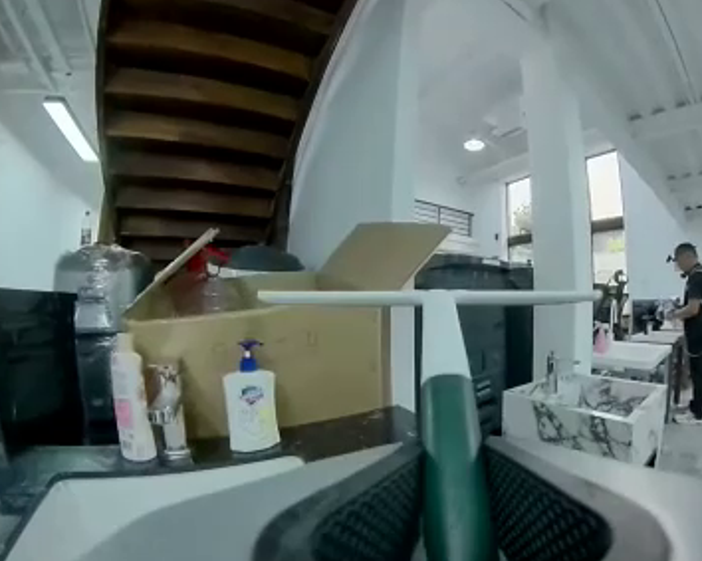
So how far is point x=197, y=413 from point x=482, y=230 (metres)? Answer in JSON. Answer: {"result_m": 5.77}
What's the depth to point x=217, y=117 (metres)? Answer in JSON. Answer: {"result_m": 1.81}
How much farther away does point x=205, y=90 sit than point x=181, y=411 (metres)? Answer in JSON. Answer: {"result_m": 1.10}
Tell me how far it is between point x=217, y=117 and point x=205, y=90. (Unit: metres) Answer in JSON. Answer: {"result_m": 0.21}
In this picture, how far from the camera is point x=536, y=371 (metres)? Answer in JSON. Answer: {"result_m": 1.29}
